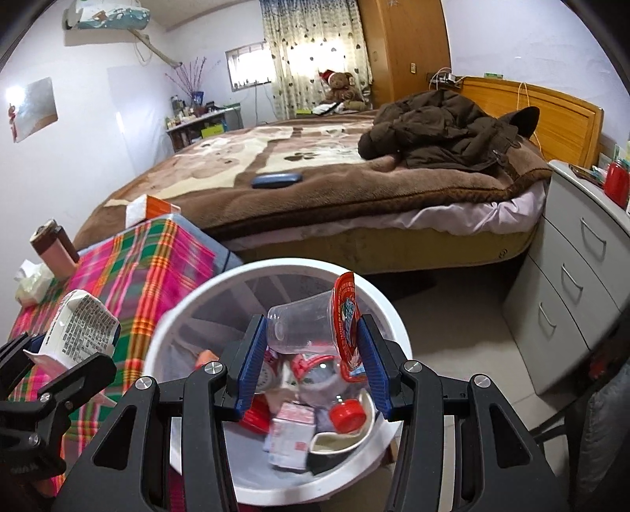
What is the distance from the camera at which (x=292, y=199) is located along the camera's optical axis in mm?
527

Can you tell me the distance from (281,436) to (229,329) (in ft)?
0.511

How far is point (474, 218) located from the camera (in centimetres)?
48.7

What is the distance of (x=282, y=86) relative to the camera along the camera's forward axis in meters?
2.008

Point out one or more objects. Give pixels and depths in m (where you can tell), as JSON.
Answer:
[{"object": "smaller clear plastic cup", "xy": [299, 327]}, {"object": "white bin", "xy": [165, 327], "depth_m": 0.213}]

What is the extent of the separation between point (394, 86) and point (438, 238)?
61.51 inches

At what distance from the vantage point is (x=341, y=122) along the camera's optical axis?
129.2 centimetres

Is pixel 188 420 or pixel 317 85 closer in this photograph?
pixel 188 420

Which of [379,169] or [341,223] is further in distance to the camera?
[379,169]

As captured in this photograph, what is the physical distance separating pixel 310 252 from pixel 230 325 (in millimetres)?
322

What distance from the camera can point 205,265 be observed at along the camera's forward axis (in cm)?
44.9

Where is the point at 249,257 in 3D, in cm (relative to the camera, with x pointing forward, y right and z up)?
(58.6, -14.6, 1.1)

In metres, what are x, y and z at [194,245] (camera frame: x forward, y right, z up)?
(0.450, -0.230, 0.033)

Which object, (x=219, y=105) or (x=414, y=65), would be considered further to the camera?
(x=219, y=105)

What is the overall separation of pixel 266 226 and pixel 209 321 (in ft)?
1.028

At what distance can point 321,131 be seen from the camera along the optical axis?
115.9cm

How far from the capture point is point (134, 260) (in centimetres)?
33.0

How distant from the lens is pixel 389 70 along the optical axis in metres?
1.314
